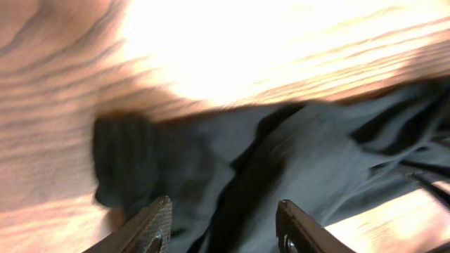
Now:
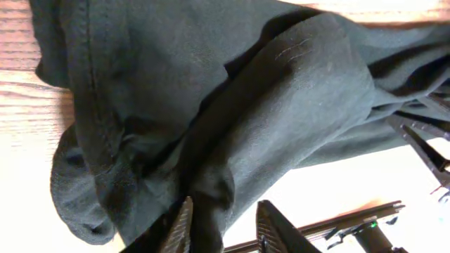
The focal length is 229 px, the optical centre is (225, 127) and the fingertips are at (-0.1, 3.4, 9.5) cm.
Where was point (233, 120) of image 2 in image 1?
[241, 215]
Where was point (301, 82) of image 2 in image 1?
[293, 173]
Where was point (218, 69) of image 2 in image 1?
[227, 168]
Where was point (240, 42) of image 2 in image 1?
[241, 144]
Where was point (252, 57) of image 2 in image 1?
[252, 153]
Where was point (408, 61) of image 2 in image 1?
[393, 118]
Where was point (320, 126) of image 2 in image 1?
[323, 199]
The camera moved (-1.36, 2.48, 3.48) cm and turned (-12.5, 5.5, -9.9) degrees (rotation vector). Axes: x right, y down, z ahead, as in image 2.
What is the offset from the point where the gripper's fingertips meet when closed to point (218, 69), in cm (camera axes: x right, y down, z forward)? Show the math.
In image 1: (227, 168)
Lens distortion: small
With the camera's turn undone = (227, 168) rotated by (12.5, -5.5, 9.9) degrees = (202, 116)
Disparity in y = 116 - 69 = 47 px
Pixels from centre = 116 - 127 = -11 px
Depth = (focal length * move down - pixels from centre * move ahead) / disparity = (229 * 2.48 - (-11) * 3.48) / 47 = (567.92 - (-38.28)) / 47 = 606.2 / 47 = 12.9 cm
Right of the camera = (x - centre x) * depth / focal length = (218 - 225) * 12.9 / 229 = -0.4 cm
Down from the camera = (y - centre y) * depth / focal length = (69 - 127) * 12.9 / 229 = -3.3 cm
Offset = (right, down, depth) - fingertips = (-0.4, -3.3, 12.9) - (-0.1, 3.4, 9.5) = (-0.3, -6.7, 3.4) cm
Is that point where the fingertips would close? no
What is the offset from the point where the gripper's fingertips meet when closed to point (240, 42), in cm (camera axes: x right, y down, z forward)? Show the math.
In image 1: (241, 144)
Lens distortion: small
With the camera's turn undone = (241, 144) rotated by (12.5, -5.5, 9.9) degrees = (220, 95)
Disparity in y = 95 - 42 = 53 px
Pixels from centre = 95 - 127 = -32 px
Depth = (focal length * move down - pixels from centre * move ahead) / disparity = (229 * 2.48 - (-32) * 3.48) / 53 = (567.92 - (-111.36)) / 53 = 679.28 / 53 = 12.8 cm
Right of the camera = (x - centre x) * depth / focal length = (240 - 225) * 12.8 / 229 = 0.8 cm
Down from the camera = (y - centre y) * depth / focal length = (42 - 127) * 12.8 / 229 = -4.8 cm
Offset = (right, down, depth) - fingertips = (0.8, -4.8, 12.8) - (-0.1, 3.4, 9.5) = (0.9, -8.2, 3.3) cm
Is that point where the fingertips would close? no
